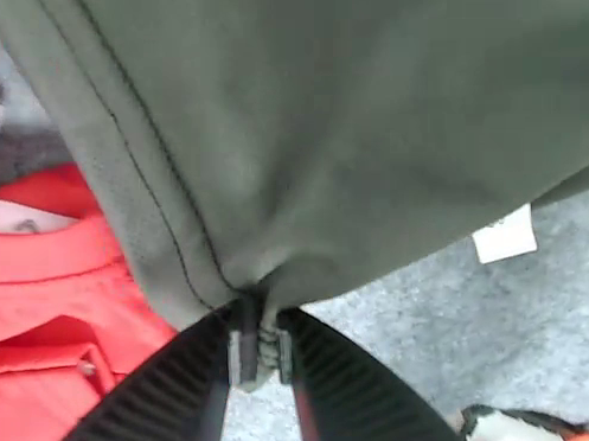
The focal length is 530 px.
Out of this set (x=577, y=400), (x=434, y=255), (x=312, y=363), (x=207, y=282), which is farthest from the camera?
(x=577, y=400)

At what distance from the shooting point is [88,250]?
127mm

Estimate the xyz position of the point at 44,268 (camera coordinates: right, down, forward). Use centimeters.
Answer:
(-5.8, 1.1, 12.5)

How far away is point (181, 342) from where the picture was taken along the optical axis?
113 mm

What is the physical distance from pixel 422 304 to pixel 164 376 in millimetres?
115

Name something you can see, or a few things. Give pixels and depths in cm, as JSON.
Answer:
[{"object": "red shirt", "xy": [24, 300], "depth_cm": 12.8}]

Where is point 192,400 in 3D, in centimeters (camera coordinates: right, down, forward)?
(-1.8, 3.2, 9.6)

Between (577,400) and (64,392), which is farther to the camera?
(577,400)

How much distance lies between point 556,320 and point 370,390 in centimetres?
14.1

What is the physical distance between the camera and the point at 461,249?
7.05 inches

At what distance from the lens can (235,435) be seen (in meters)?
0.220

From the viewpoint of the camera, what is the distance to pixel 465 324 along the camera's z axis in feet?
0.663

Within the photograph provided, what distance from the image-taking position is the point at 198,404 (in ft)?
0.311

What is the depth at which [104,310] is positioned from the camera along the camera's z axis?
0.452ft

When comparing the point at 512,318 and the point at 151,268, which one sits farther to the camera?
the point at 512,318

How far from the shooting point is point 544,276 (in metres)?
0.193

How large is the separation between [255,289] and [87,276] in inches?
1.62

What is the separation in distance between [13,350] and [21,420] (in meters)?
0.026
